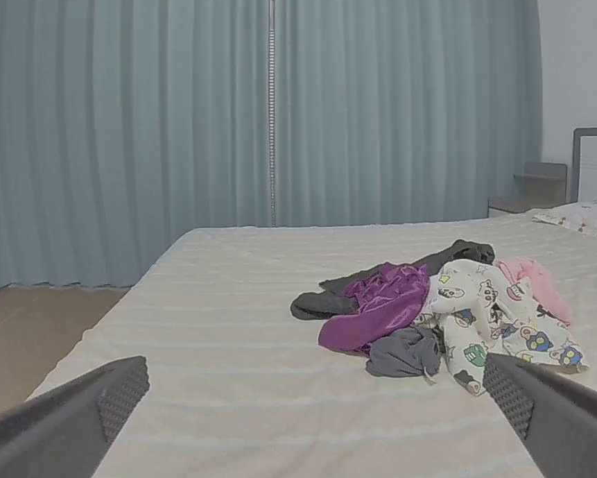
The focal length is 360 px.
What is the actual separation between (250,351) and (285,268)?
434 millimetres

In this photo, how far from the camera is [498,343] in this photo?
1.813 ft

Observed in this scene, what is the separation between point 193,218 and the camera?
1767mm

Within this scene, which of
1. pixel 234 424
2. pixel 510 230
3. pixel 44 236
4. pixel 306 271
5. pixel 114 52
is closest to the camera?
pixel 234 424

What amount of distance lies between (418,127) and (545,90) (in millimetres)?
898

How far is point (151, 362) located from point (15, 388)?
3.035 ft

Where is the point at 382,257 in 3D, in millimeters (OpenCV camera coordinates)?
(259, 59, 1103)

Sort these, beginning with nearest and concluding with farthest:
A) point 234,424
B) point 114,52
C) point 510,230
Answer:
1. point 234,424
2. point 510,230
3. point 114,52

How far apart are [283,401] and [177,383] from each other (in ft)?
0.533

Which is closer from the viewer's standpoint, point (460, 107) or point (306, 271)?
point (306, 271)

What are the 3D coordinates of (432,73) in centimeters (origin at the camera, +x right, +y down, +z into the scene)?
(71.8, -86.9, 170.9)

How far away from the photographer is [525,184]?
191.5 cm

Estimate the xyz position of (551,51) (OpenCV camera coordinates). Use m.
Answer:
(1.493, -1.054, 1.628)

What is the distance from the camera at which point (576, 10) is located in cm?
136.1

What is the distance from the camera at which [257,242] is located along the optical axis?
4.299 feet

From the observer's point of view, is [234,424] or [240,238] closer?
[234,424]

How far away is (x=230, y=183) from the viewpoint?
173.2cm

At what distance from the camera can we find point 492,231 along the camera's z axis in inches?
52.92

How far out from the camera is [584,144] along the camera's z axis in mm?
1510

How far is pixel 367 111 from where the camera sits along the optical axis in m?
1.724

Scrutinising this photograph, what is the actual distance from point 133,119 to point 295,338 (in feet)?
4.848

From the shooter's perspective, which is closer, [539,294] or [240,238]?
[539,294]

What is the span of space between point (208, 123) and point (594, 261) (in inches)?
65.51
